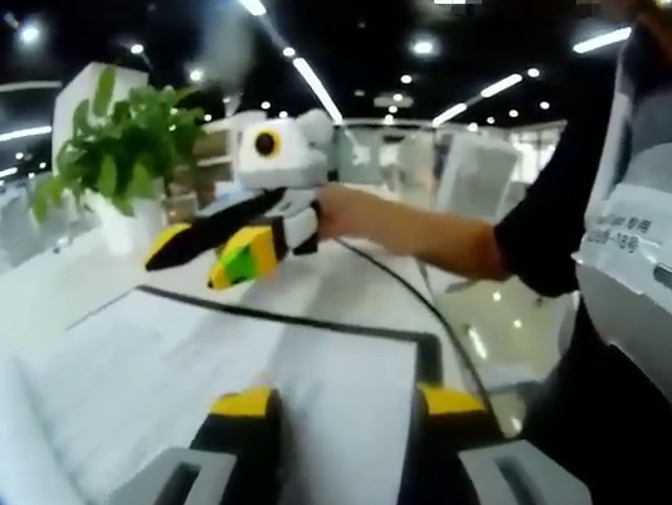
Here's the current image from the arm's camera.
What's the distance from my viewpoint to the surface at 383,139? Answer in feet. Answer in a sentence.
The range from the camera to the surface at 383,139 is 15.8 ft.

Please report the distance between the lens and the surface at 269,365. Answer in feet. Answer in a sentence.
As far as I can tell, the surface at 269,365 is 0.5 ft from the camera.

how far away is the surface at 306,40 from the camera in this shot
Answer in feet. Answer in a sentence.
The surface at 306,40 sits 8.0 ft from the camera.

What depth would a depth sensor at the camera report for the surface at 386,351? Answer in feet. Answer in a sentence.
The depth of the surface at 386,351 is 0.5 ft.

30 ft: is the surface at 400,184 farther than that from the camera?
no

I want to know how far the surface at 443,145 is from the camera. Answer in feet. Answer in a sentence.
Measured from the camera, the surface at 443,145 is 14.7 ft away.

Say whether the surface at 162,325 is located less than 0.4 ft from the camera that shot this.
no

